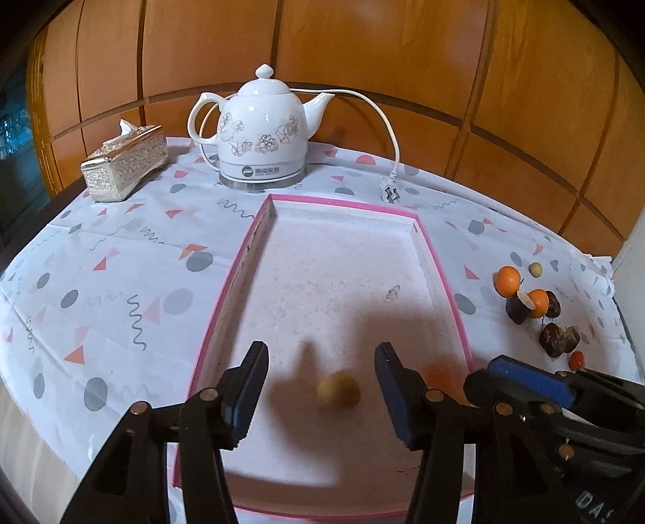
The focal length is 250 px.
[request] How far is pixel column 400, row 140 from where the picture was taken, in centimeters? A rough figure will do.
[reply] 41 cm
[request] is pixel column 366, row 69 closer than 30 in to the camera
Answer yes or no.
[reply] yes
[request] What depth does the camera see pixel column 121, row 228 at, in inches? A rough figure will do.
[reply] 11 in
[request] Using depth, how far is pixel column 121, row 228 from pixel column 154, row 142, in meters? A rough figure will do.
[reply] 0.22 m
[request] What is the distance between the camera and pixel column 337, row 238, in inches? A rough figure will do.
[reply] 11 in
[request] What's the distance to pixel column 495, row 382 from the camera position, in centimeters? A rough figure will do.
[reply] 9 cm
